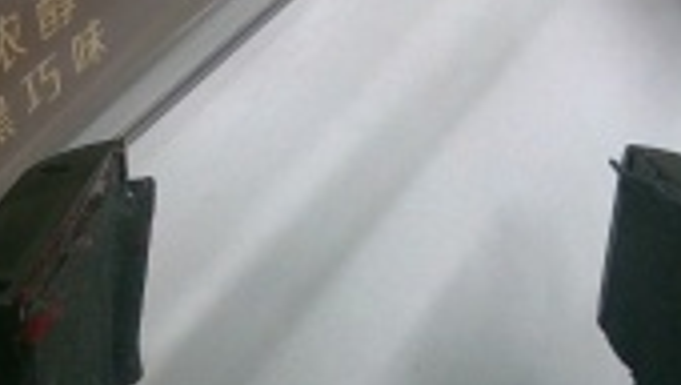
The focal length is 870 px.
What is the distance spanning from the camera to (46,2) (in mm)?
104

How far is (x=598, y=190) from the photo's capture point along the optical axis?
140 millimetres

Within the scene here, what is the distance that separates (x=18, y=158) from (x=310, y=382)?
49 mm

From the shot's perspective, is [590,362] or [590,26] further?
[590,26]

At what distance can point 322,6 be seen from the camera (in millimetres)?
157

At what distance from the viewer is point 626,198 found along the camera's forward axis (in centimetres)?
8.6

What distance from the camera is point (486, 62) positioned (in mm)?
153

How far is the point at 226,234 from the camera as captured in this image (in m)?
0.13

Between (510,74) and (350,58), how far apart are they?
0.03 meters

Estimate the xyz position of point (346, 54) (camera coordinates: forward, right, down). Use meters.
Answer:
(0.150, 0.001, -0.024)

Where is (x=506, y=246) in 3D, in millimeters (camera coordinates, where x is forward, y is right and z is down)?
(131, 25, 8)

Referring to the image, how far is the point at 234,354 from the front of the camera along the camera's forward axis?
11.5 cm

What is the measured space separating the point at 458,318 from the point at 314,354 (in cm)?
2.1

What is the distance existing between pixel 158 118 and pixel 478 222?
2.07 inches

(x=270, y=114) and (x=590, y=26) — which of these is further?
(x=590, y=26)

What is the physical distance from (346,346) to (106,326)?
1.71 inches

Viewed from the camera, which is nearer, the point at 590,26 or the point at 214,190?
the point at 214,190

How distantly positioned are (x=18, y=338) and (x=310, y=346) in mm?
60

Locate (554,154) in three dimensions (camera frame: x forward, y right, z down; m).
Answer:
(0.143, 0.034, -0.006)

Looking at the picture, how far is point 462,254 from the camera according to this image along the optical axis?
5.09 inches

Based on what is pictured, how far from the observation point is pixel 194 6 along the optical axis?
0.449 ft
